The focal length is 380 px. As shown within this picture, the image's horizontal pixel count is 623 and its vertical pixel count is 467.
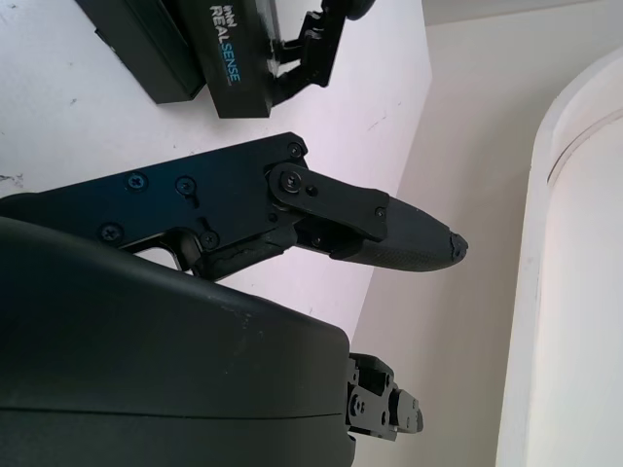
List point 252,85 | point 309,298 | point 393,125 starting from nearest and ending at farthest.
point 252,85 → point 309,298 → point 393,125

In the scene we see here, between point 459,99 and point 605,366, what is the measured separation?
617mm

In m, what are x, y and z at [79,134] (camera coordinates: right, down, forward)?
(-0.150, -0.063, 0.237)

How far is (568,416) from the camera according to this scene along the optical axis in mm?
530

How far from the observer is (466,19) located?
3.356ft

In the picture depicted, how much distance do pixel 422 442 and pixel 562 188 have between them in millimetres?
510

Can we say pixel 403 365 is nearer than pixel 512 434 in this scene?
No

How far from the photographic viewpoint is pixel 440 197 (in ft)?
2.555

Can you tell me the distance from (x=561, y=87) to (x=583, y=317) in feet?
1.669

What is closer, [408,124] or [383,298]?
[383,298]

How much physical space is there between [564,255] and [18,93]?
2.387 feet

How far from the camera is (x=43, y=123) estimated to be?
0.219 metres

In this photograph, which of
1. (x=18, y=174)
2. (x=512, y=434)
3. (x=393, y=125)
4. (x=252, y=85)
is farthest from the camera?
(x=393, y=125)

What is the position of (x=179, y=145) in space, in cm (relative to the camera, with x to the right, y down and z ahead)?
(-11.2, -7.2, 30.5)

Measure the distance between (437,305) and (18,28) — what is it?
64.3 cm

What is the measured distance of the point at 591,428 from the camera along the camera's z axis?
51.6cm

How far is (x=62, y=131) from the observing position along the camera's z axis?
0.228 metres

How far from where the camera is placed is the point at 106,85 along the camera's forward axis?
248 millimetres

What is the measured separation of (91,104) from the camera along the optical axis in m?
0.241

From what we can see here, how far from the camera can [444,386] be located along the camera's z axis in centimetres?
60.9

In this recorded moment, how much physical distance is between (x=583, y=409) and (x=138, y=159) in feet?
2.080

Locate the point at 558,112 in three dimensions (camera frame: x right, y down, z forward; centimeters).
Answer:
(41.0, -21.0, 65.1)

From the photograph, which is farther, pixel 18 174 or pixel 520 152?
pixel 520 152
